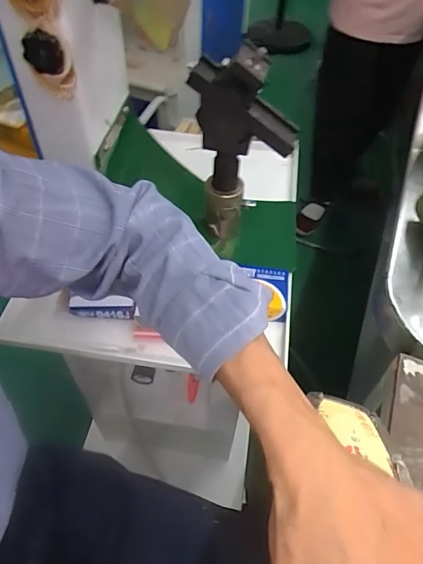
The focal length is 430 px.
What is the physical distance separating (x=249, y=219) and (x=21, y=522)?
54.6 centimetres

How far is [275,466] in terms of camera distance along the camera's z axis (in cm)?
25.8

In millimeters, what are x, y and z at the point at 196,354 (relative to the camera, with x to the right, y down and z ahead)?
(-10, 51, 303)

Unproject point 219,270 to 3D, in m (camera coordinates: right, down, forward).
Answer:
(0.006, -0.008, 0.314)

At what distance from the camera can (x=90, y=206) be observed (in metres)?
0.309

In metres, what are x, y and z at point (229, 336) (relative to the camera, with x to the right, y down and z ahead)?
(0.012, 0.037, 0.292)

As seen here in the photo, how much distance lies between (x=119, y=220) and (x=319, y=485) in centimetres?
21.8

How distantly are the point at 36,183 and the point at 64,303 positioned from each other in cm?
32.8

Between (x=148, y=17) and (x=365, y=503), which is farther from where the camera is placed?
(x=148, y=17)

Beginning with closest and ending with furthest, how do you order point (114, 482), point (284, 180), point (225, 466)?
point (114, 482) < point (284, 180) < point (225, 466)

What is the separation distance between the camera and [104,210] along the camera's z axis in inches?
12.52

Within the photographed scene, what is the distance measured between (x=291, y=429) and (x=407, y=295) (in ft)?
1.071

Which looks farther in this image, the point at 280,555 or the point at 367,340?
the point at 367,340

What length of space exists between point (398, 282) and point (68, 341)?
1.376ft

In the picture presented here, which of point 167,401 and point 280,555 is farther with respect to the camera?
point 167,401

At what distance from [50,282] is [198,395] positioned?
60.2 cm

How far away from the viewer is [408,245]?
0.599 m

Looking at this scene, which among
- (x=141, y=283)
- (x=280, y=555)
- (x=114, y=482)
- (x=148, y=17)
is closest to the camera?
(x=280, y=555)

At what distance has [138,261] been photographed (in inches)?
12.79

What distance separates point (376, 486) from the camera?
264 millimetres

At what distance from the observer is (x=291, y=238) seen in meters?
0.750

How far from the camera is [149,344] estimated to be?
567 millimetres

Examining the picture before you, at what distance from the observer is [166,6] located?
1.475 ft
